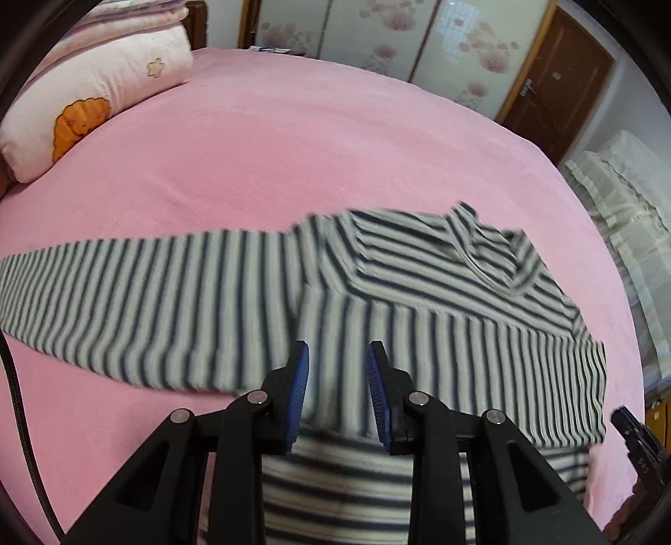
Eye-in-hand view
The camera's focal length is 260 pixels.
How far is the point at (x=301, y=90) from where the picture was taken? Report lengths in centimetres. About 52.7 cm.
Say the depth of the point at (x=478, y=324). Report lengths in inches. About 8.4 in.
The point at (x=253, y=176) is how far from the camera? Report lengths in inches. About 11.0 in.
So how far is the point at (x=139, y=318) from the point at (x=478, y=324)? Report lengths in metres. About 0.295 m.
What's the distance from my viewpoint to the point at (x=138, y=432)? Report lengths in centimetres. About 11.9 cm.
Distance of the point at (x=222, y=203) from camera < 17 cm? No.
